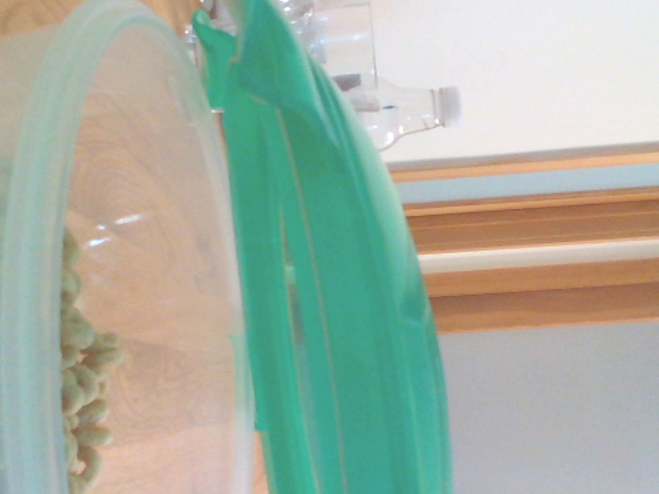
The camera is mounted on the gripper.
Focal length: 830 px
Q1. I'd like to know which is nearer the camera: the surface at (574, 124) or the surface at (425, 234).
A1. The nearer one is the surface at (574, 124).

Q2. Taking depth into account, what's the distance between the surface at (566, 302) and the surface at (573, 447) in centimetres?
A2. It comes to 42 cm.

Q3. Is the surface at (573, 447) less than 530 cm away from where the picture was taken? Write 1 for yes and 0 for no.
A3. 1

